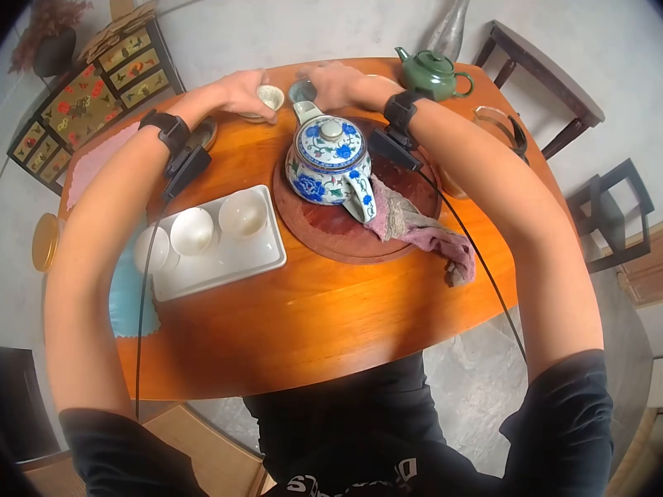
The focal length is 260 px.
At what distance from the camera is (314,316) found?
323 mm

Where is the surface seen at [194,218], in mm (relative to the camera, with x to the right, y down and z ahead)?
(-176, -38, 292)

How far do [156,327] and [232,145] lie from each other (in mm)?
320

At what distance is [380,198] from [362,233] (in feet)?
0.172

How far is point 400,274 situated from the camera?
1.124 ft

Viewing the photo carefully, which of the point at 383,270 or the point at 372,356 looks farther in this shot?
the point at 383,270

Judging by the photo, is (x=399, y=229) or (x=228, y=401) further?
(x=228, y=401)

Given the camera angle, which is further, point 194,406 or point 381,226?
point 194,406

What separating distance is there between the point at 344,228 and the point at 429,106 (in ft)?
0.618

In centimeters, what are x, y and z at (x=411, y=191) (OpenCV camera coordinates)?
(11.8, -8.4, 35.7)

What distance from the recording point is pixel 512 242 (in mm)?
191

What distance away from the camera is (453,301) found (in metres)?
0.334

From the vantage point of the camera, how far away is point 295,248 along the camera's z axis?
0.348 metres

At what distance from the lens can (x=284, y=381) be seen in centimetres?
29.7

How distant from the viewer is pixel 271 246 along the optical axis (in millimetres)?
337

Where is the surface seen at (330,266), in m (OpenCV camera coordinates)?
(-0.002, 0.024, 0.345)

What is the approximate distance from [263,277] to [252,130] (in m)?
0.262

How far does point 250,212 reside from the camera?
32.9 centimetres

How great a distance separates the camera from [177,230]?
286 millimetres

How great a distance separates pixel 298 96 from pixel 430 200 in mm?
289

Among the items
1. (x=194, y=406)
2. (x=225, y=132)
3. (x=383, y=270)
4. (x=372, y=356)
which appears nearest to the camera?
(x=372, y=356)

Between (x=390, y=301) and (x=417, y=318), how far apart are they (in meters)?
0.045

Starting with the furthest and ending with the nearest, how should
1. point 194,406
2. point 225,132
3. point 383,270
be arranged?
point 194,406
point 225,132
point 383,270
